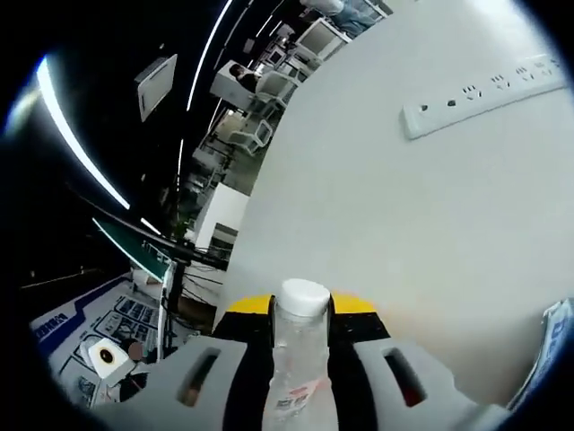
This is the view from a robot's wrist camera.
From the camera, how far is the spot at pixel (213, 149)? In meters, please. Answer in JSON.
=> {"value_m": 4.720}
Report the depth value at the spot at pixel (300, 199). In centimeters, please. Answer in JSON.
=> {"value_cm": 29.1}
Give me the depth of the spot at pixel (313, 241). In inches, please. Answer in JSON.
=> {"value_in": 8.8}
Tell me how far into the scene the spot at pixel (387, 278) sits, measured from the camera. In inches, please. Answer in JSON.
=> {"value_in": 5.0}
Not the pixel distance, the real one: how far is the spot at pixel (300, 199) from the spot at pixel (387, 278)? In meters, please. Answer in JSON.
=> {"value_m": 0.188}
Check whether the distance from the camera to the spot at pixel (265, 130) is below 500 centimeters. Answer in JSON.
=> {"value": true}
